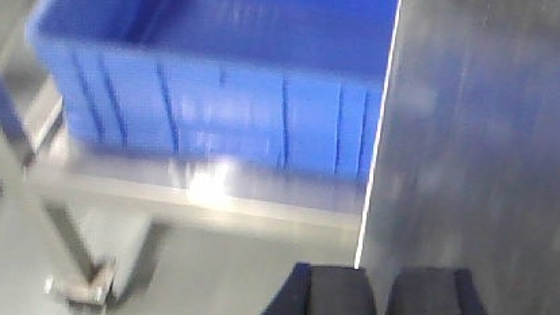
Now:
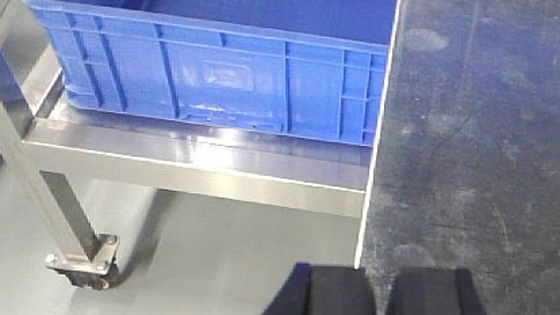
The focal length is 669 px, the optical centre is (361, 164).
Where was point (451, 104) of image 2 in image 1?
[442, 155]
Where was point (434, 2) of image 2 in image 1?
[425, 58]
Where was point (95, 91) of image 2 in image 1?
[95, 122]
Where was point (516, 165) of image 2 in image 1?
[504, 215]
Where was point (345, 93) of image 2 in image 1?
[341, 124]
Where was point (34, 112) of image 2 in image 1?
[35, 143]
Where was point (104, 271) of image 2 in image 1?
[102, 294]
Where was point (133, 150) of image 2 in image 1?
[132, 181]
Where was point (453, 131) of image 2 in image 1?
[444, 182]
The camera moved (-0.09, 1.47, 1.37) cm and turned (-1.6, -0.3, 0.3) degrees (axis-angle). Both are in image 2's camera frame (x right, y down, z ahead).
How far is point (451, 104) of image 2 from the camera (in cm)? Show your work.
Same point in image 1: (442, 155)
Lens distortion: small
Without the rotation = (442, 155) rotated by (1.6, 0.3, -0.3) degrees = (446, 136)
Parallax in y = 136 − 104 = 32 px
Pixels from centre = 136 − 164 = -28 px
Depth = (focal length × move down − pixels from centre × move ahead) / parallax = (669 × 1.47 − (-28) × 1.37) / 32 = (983.43 − (-38.36)) / 32 = 1021.79 / 32 = 31.9 cm
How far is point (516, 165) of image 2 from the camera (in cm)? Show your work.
Same point in image 1: (504, 215)
Lens distortion: small
Without the rotation = (504, 215) rotated by (1.6, 0.3, -0.3) degrees = (508, 196)
Parallax in y = 196 − 165 = 31 px
Pixels from centre = 196 − 164 = 32 px
Depth = (focal length × move down − pixels from centre × move ahead) / parallax = (669 × 1.47 − 32 × 1.37) / 31 = (983.43 − 43.84) / 31 = 939.59 / 31 = 30.3 cm
